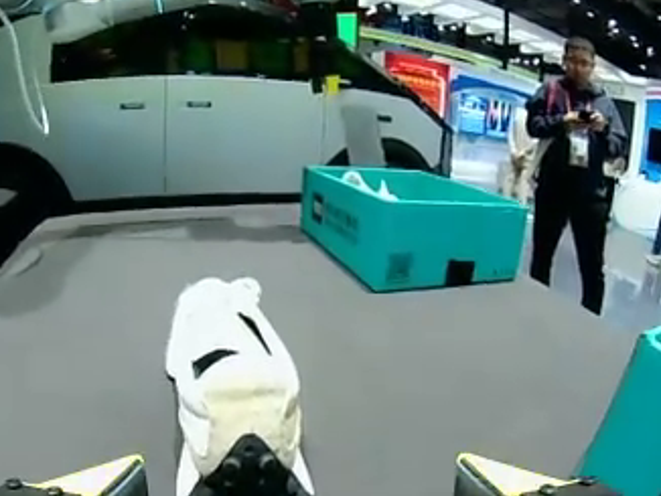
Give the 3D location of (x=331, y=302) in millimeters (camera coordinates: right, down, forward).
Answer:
(2, 75, 589)

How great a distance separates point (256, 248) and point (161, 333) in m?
0.349

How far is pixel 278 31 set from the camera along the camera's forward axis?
2.596m

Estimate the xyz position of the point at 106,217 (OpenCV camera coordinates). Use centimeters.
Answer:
(-55.8, -9.2, 97.7)

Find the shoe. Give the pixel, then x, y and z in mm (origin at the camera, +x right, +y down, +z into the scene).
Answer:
[232, 383], at (-51, 70, 212)

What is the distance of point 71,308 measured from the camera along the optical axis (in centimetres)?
50.4

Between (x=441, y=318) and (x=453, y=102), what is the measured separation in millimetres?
6954

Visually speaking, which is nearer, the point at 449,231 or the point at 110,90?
the point at 449,231

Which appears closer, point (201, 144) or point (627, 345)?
point (627, 345)

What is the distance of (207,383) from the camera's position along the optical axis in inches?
8.46

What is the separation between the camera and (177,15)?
2324mm

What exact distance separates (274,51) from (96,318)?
2.569m

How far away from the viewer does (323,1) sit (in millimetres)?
715

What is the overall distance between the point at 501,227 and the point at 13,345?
738 millimetres

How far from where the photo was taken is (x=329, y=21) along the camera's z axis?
735 millimetres

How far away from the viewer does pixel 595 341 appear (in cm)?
53.5

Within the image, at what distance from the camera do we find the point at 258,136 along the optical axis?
272.5 centimetres

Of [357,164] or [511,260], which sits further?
[357,164]
